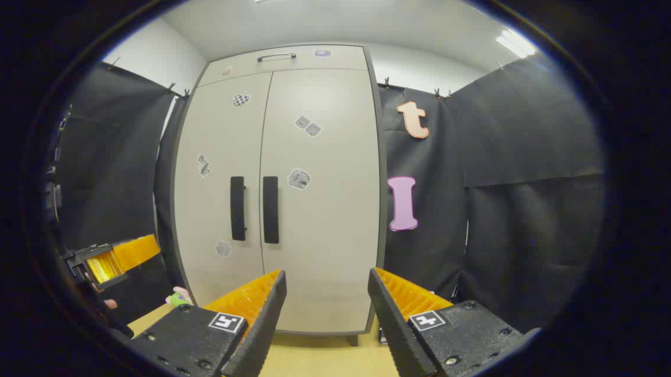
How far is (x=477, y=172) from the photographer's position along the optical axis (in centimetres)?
84.5

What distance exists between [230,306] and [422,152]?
3.581 feet

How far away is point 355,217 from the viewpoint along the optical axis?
37.7cm

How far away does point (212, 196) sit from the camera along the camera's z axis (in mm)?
367

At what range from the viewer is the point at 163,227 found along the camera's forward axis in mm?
751

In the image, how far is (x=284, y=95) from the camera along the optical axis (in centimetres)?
38.9

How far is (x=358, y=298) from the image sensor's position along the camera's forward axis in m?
0.374

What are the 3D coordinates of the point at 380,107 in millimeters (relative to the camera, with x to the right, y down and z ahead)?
(107, -212, 390)

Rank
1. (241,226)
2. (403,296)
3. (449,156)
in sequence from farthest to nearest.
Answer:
1. (449,156)
2. (241,226)
3. (403,296)

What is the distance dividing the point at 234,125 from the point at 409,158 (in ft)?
2.855

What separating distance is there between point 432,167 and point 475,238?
54.7 centimetres

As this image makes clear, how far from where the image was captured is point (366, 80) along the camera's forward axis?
40.1 cm

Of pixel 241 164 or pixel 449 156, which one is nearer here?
pixel 241 164

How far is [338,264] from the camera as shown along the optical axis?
0.374 metres

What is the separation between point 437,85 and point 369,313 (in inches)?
60.67

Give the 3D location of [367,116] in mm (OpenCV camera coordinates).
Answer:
(73, -183, 389)

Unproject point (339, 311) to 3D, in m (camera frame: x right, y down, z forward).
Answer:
(0.017, 0.340, 0.372)

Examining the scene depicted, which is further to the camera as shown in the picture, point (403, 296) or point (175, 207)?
point (175, 207)

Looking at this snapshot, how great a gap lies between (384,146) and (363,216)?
6.72 inches

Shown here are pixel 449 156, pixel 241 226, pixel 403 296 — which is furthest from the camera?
pixel 449 156

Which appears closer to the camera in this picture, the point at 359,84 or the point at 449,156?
the point at 359,84

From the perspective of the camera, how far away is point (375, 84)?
15.66 inches

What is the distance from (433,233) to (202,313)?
1.087 metres
